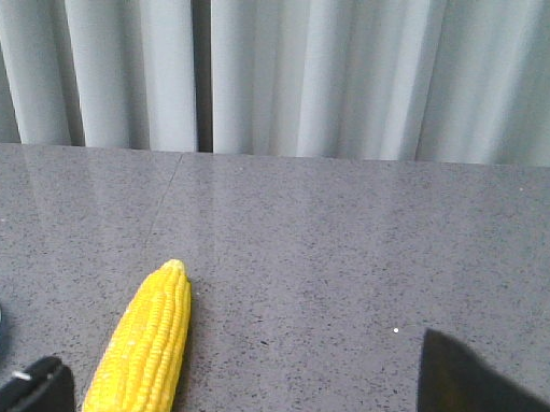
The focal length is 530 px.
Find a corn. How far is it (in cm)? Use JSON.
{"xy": [129, 398], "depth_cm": 30.8}
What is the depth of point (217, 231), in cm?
54.5
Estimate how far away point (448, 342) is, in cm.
11.5
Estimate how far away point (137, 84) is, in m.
0.69
